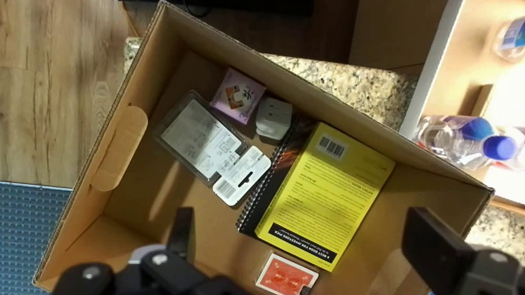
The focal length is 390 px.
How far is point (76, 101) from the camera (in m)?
1.469
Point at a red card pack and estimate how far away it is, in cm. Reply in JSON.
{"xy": [287, 277], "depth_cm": 67.2}
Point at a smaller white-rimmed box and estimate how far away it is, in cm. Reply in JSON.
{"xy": [433, 66], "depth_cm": 60.1}
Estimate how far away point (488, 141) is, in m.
0.485
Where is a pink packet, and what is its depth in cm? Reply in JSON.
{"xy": [238, 95], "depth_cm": 56.0}
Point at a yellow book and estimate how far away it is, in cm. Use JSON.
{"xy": [325, 196], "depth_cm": 61.9}
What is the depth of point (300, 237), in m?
0.632
